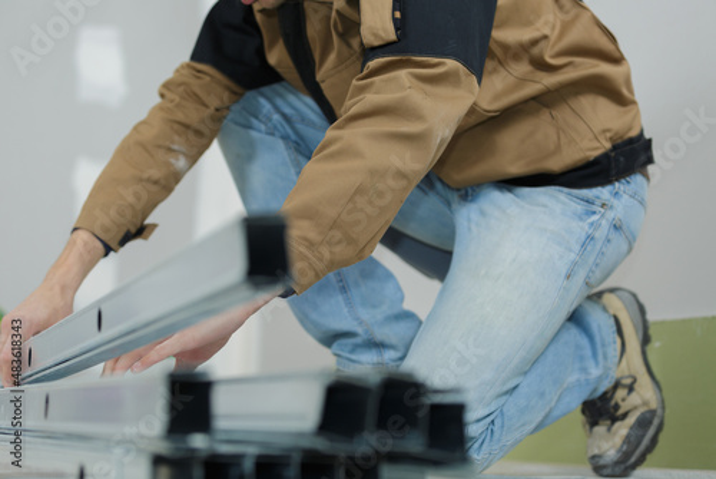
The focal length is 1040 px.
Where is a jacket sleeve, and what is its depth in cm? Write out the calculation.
Pixel: (374, 161)
Edge pixels: (294, 287), (443, 60)
Span in the image = √((443 - 294)² + (287 - 60)²) = 272 px
Real span ≈ 40.4 cm
Depth = focal length × real span / span in the image = 1040 × 40.4 / 272 = 154.5 cm
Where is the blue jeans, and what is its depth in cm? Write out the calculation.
Pixel: (483, 293)
Edge pixels: (219, 141), (615, 364)
Span in the image = √((615 - 219)² + (364 - 141)²) = 454 px
Real span ≈ 82.9 cm
Depth = focal length × real span / span in the image = 1040 × 82.9 / 454 = 189.9 cm
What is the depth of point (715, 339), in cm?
227.9
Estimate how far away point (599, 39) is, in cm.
187.4
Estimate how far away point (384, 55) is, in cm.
161.6
